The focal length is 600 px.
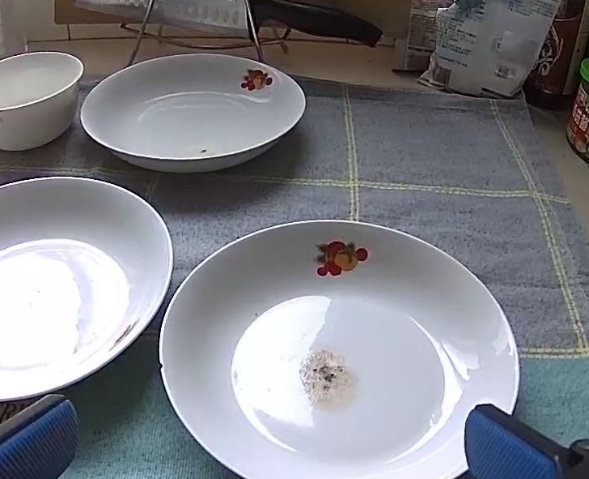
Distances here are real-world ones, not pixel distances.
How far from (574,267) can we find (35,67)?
1.559ft

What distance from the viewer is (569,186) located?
0.469 m

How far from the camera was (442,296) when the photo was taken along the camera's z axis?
33.6 centimetres

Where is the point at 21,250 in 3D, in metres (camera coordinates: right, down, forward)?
(-0.179, 0.006, 0.367)

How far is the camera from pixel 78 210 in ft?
1.249

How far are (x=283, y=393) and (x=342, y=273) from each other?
90 millimetres

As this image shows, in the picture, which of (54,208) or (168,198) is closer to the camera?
(54,208)

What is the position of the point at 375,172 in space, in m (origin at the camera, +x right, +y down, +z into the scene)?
(0.062, -0.052, 0.461)

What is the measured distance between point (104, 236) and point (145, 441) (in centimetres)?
14.6

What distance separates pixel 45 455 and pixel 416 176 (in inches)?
15.33

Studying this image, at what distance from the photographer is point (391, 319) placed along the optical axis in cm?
34.0

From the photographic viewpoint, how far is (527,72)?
53.4 cm

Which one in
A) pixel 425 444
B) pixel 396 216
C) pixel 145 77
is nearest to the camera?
pixel 425 444

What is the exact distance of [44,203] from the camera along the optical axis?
0.381 metres

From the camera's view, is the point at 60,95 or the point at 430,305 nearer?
the point at 430,305

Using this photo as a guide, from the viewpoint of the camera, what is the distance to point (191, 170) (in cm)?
42.5

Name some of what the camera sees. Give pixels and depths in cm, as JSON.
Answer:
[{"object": "brown stain", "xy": [329, 378], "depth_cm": 30.8}]

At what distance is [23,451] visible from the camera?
106mm
